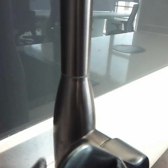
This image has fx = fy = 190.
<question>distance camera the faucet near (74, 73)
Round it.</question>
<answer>I'd estimate 0.16m.</answer>
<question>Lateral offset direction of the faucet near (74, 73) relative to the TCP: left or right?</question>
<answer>left</answer>
